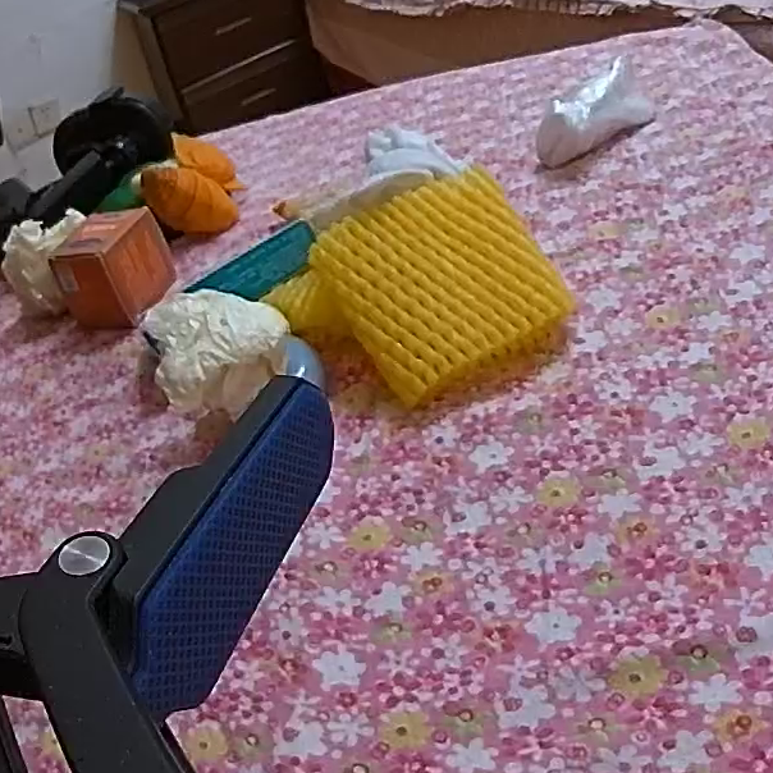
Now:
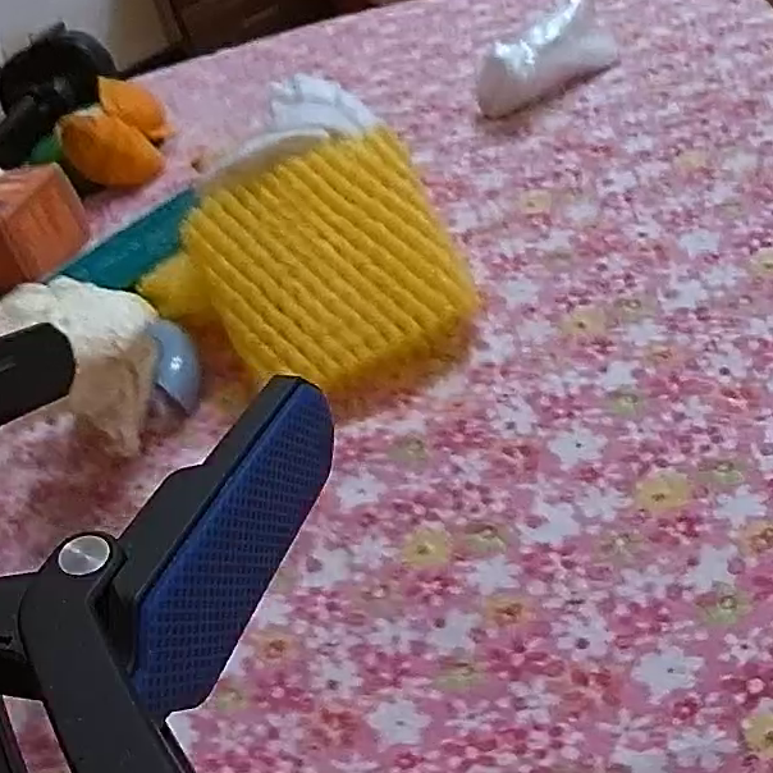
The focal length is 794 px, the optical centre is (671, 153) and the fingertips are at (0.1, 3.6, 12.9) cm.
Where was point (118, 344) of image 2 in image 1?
[270, 343]
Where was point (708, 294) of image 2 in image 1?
[761, 290]
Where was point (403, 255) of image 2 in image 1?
[511, 267]
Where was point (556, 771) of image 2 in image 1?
[694, 640]
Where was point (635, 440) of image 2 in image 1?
[719, 397]
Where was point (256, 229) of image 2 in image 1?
[381, 249]
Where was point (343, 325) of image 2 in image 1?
[466, 323]
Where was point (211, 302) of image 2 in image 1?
[341, 311]
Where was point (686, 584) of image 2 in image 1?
out of view
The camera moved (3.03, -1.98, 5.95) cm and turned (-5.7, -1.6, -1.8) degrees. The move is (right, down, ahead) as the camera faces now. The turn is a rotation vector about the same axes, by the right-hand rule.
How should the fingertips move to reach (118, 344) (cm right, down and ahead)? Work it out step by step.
In image 1: (270, 343)
Lens distortion: too large to triangulate
Depth by eye ≈ 18.1 cm
Right of the camera ≈ -15.8 cm
Down from the camera ≈ 5.5 cm
From the fingertips = (right, down, depth) − fingertips = (-15.8, 5.5, 18.1) − (0.1, 3.6, 12.9) = (-15.9, 1.9, 5.2) cm
If I closed now, would that point be between the fingertips? no
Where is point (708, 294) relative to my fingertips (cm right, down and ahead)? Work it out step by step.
In image 1: (761, 290)
Lens distortion: small
With the camera's turn undone = (761, 290) rotated by (5.7, 1.6, 1.8) degrees = (779, 213)
Disparity in y = 213 − 294 = -81 px
Pixels from centre = 213 − 153 = 60 px
Depth = (focal length × move down − pixels from centre × move ahead) ÷ disparity = (794 × (-1.98) − 60 × 5.95) ÷ (-81) = (-1572.12 − 357) ÷ (-81) = -1929.12 ÷ (-81) = 23.8 cm
Right of the camera = (x − centre x) × depth ÷ focal length = (708 − 671) × 23.8 ÷ 794 = 1.1 cm
Down from the camera = (y − centre y) × depth ÷ focal length = (294 − 153) × 23.8 ÷ 794 = 4.2 cm
From the fingertips = (right, down, depth) − fingertips = (1.1, 4.2, 23.8) − (0.1, 3.6, 12.9) = (1.0, 0.6, 10.9) cm
If I closed now, would that point be between the fingertips? no
